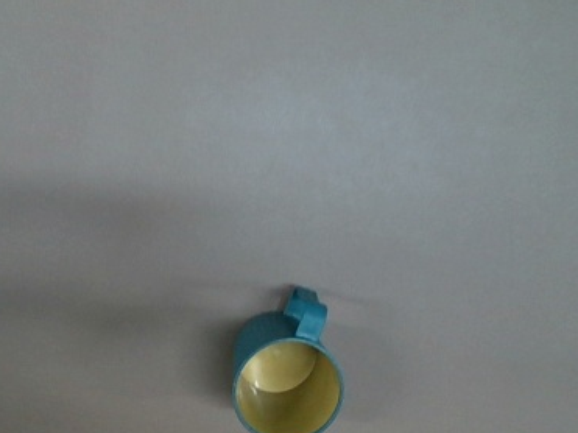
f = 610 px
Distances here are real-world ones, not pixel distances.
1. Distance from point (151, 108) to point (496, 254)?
Somewhere around 0.319 metres.
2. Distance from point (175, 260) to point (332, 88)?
Somewhere around 0.194 metres.
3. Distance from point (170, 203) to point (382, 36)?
Somewhere around 0.219 metres.
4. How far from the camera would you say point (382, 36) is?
Point (382, 36) sits about 0.512 metres away.
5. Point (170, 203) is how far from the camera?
Around 0.507 metres.
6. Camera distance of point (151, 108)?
0.497 metres or so.
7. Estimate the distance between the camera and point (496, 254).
0.541 metres from the camera.
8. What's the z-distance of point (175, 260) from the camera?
Estimated at 0.512 metres.
